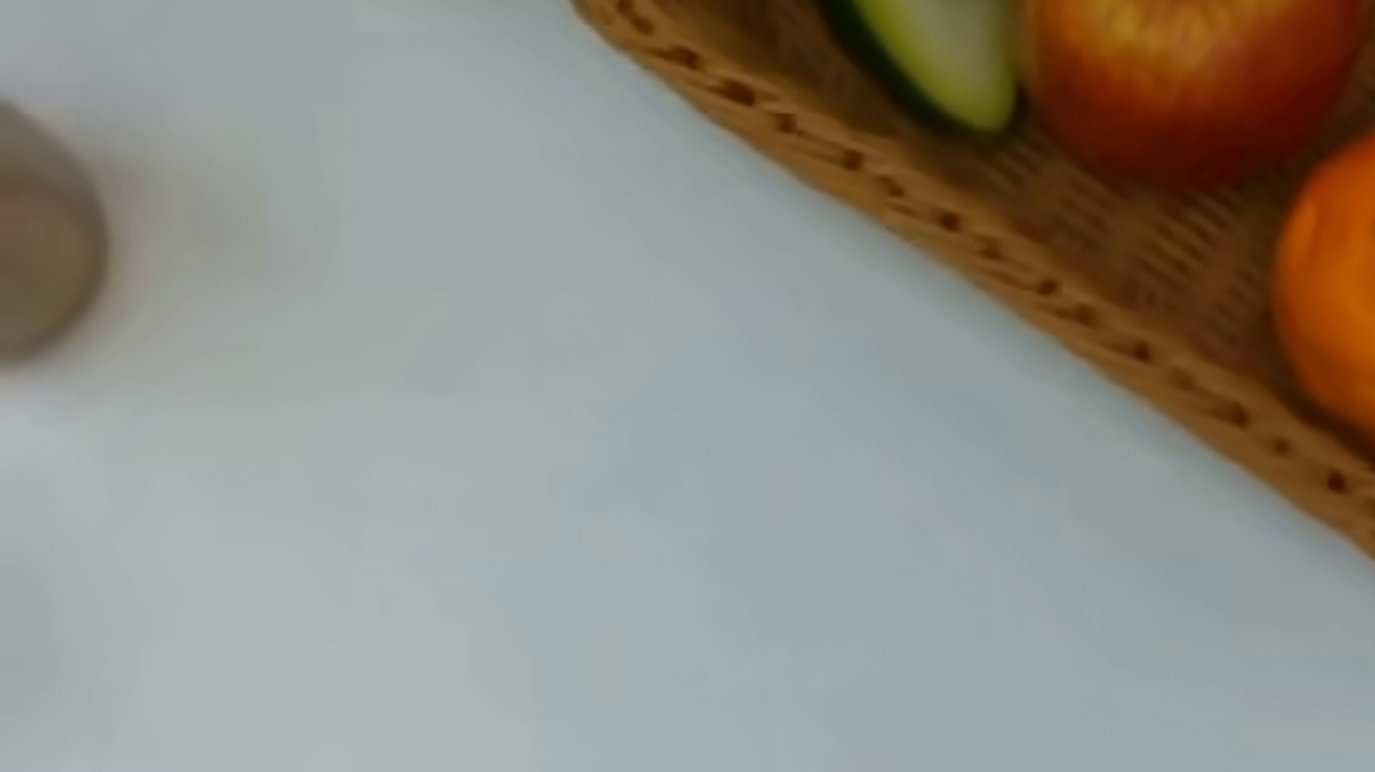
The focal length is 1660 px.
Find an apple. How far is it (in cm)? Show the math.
Position in the image: (1182, 59)
Opposite edges: (1022, 63), (1354, 63)
Size in the image = 1354 - 1022 = 332 px
Real size ≈ 7.2 cm
Depth = focal length · real size / size in the image = 1660 · 7.2 / 332 = 36.0 cm
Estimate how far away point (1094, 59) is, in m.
0.35
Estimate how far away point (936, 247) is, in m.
0.36
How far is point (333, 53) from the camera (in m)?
0.43
